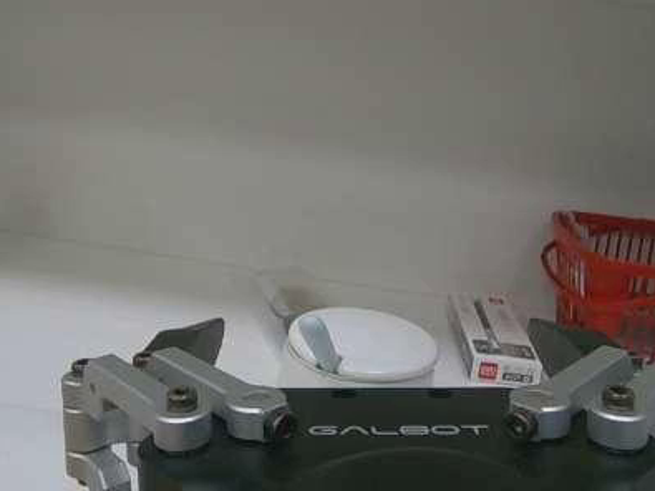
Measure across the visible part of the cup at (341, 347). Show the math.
True span ≈ 8.5 cm
Edges: (282, 347), (436, 347)
Span in pixels = 436 − 282 = 154 px
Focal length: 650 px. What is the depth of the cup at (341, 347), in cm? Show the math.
Distance = focal length × true span ÷ span in pixels = 650 × 8.5 ÷ 154 = 35.9 cm
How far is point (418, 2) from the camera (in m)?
0.653
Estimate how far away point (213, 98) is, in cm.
69.4
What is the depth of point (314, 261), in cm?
71.6
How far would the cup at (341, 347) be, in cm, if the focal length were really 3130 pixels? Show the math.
Distance = focal length × true span ÷ span in pixels = 3130 × 8.5 ÷ 154 = 172.8 cm
